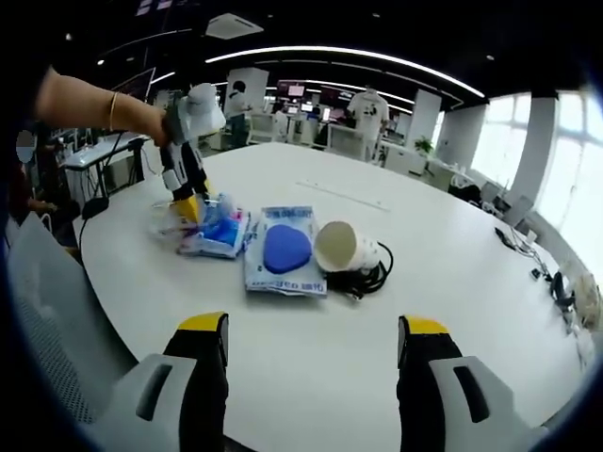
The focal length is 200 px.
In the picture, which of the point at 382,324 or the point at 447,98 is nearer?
the point at 382,324

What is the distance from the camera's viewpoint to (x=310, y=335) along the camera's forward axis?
20.4cm

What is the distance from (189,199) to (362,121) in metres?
2.669

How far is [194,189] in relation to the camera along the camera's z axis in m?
0.302

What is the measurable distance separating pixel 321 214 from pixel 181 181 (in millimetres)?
304

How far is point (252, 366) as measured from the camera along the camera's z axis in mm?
159

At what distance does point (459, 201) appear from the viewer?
2.856ft

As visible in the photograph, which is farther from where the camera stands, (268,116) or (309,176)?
(268,116)

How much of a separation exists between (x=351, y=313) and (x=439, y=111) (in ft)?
20.919

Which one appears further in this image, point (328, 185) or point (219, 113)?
point (328, 185)

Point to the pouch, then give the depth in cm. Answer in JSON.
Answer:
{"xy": [285, 250], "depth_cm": 30.4}

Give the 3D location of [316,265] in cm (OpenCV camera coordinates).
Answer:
(0.8, 5.2, 28.7)

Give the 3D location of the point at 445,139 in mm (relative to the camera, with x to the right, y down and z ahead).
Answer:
(4076, -2719, 4558)

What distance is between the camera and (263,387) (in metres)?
0.142

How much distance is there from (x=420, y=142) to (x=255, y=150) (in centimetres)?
330.9

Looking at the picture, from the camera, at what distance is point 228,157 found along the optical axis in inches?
29.36

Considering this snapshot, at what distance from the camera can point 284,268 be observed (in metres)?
0.273

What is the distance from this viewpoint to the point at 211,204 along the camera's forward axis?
303 mm
